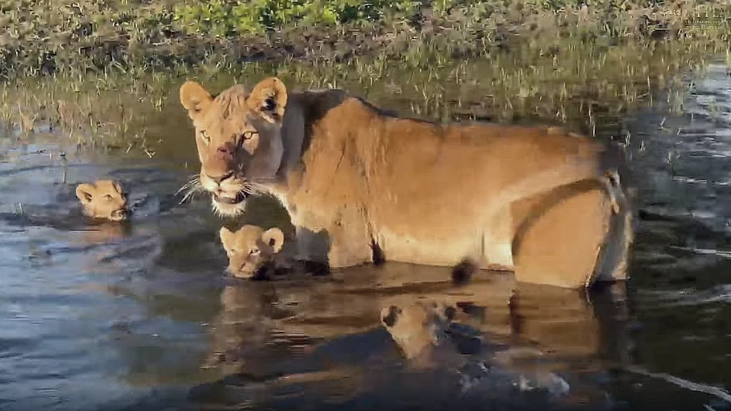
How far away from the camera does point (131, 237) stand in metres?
9.24

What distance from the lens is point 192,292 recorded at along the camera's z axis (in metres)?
7.65

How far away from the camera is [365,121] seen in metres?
8.10

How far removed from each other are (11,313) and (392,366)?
2.54m

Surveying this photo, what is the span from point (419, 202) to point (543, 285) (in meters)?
1.04

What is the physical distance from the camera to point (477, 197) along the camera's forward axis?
7.46 meters

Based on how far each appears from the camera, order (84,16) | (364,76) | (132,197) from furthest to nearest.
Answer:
(84,16) > (364,76) > (132,197)

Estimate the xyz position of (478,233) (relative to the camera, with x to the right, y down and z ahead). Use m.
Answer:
(0.70, 0.17, 7.50)

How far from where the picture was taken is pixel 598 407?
5586 mm

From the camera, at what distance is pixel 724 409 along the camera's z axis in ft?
18.2

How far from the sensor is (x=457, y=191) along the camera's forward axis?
7543mm

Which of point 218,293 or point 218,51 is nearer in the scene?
point 218,293

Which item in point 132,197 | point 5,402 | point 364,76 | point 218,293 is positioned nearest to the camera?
point 5,402

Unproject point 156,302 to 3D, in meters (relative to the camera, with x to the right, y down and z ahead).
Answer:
(-1.29, 0.60, 7.45)

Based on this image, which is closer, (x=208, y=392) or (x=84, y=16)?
(x=208, y=392)

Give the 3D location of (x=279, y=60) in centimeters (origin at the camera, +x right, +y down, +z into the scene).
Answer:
(-134, -226, 1888)

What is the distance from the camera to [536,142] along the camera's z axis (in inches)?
294

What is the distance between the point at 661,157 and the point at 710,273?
349 cm

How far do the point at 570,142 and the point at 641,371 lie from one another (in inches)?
71.8

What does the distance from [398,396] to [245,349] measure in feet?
3.70

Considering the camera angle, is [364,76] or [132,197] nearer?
[132,197]

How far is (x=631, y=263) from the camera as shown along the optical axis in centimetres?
795

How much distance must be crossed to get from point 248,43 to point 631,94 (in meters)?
7.63
